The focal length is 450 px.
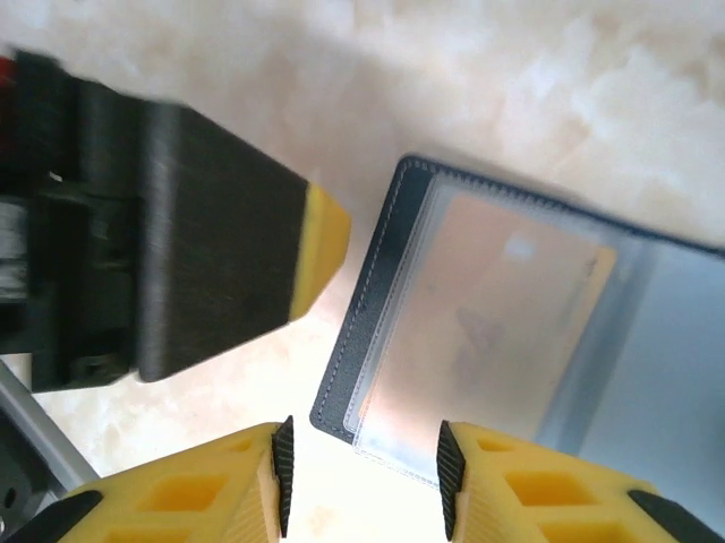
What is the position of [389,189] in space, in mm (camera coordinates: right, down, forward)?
(10, -34, 175)

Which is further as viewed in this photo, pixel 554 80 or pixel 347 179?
pixel 347 179

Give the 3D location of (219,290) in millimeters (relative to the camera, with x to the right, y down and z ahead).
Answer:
(-32, 3, 99)

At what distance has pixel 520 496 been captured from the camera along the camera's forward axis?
0.229ft

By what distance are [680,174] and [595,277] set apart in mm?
41

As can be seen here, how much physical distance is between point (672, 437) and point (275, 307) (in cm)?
12.4

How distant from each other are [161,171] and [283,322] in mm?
46

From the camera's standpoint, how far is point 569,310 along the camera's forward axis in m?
0.15

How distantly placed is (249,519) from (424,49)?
171 mm

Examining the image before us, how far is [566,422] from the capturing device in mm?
145

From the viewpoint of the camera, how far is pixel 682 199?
139 millimetres

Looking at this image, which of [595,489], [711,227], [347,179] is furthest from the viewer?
[347,179]

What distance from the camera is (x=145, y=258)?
3.60 inches

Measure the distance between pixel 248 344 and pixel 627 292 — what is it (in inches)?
5.72

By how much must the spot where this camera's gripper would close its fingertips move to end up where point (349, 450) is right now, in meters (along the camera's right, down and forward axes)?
(-0.006, 0.032, 0.078)

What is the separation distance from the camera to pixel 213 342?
0.10 meters

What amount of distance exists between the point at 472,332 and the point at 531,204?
0.162 ft

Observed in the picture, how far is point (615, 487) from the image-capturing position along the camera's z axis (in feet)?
0.21

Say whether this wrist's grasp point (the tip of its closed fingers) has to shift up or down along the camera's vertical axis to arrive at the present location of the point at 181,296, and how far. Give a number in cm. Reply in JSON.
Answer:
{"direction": "up", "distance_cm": 3.1}

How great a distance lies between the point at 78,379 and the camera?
0.09 m

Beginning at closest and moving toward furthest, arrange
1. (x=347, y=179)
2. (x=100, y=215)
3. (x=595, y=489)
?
(x=595, y=489) < (x=100, y=215) < (x=347, y=179)

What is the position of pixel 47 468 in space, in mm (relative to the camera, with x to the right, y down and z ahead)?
(-165, 101, 230)

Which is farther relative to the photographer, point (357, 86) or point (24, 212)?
point (357, 86)

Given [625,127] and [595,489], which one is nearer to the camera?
[595,489]

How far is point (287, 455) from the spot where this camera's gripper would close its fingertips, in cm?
1.7

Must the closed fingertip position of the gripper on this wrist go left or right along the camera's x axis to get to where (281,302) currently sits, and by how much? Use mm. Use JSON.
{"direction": "left", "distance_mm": 21}

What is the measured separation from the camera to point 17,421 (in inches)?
9.48
